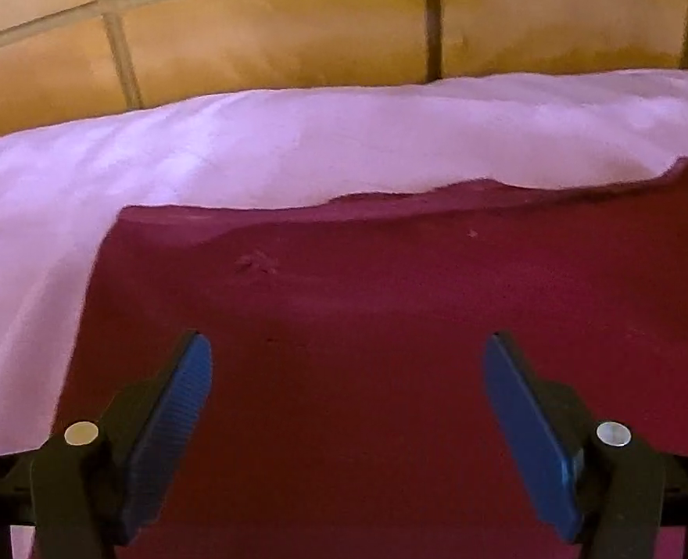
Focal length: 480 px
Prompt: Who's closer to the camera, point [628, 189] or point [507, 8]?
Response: point [628, 189]

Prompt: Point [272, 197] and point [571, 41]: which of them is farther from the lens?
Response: point [571, 41]

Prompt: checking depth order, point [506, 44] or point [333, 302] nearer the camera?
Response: point [333, 302]

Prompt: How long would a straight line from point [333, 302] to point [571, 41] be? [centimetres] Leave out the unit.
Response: 50.5

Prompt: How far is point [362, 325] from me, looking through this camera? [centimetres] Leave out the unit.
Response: 22.5

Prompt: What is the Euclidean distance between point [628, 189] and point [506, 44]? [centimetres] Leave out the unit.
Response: 32.9

